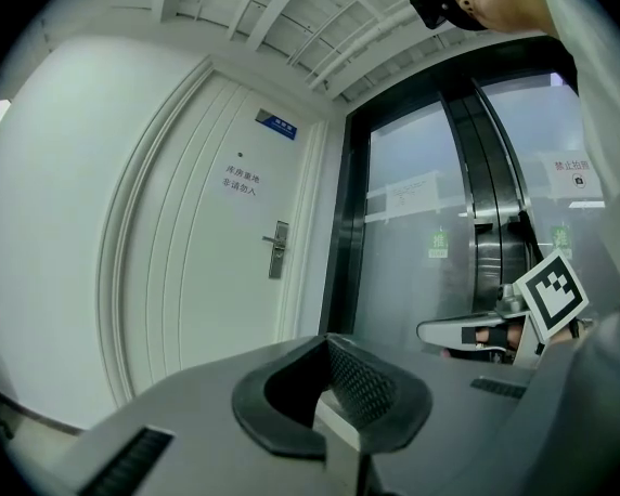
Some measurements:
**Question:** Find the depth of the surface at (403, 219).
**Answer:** 839 mm or so.

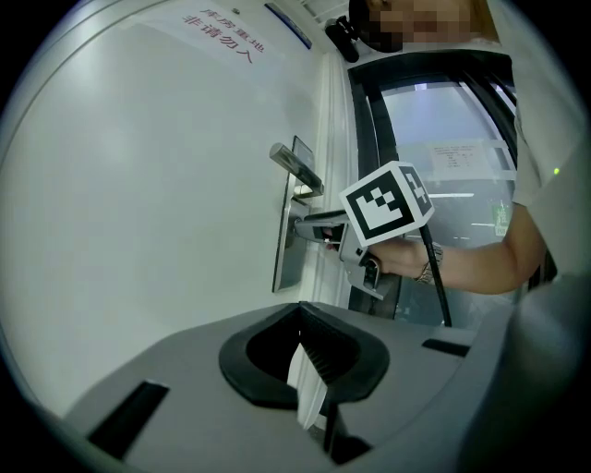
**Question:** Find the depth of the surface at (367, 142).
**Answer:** 613 mm or so.

